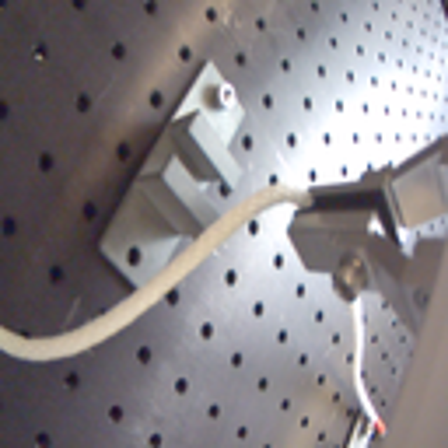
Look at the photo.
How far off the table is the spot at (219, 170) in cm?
2.7 cm
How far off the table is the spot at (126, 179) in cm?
0.0 cm
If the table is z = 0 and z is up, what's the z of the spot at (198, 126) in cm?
2.8 cm
